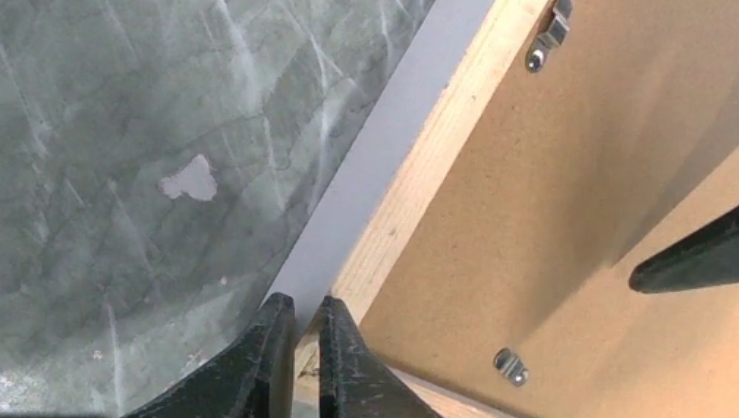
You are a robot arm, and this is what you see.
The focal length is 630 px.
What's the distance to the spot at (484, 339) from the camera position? The camera is 0.20 m from the spot at (484, 339).
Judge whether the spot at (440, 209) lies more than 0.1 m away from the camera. Yes.
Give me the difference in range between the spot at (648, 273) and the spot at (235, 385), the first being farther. The gap is 0.13 m.
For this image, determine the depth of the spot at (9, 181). About 0.12 m from the camera.
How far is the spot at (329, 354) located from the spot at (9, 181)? About 0.07 m, straight-line.
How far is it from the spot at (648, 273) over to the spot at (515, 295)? Looks like 0.05 m.
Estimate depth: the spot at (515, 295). The camera is 0.21 m from the spot at (515, 295).
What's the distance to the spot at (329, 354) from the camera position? About 0.11 m.
